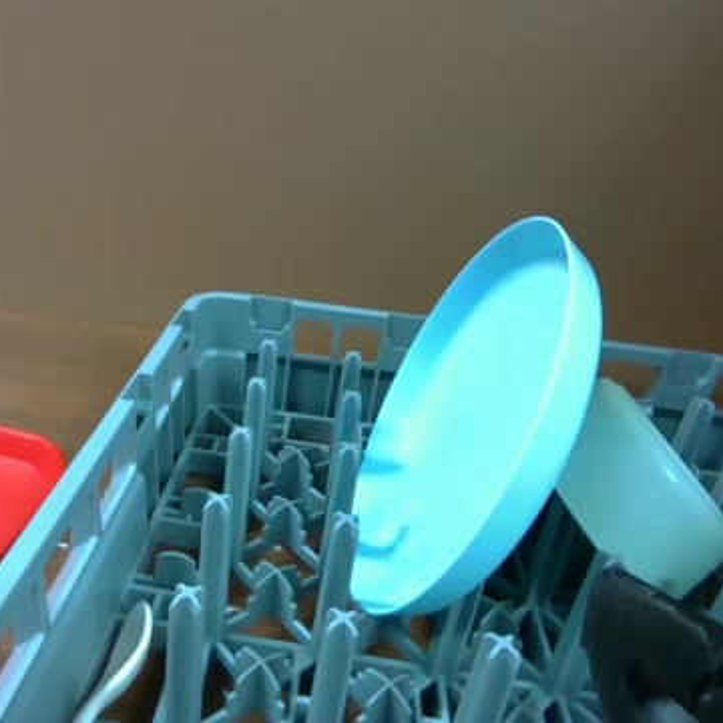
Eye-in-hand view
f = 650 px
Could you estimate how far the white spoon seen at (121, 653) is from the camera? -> 27.8 centimeters
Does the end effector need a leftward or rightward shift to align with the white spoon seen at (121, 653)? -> Left
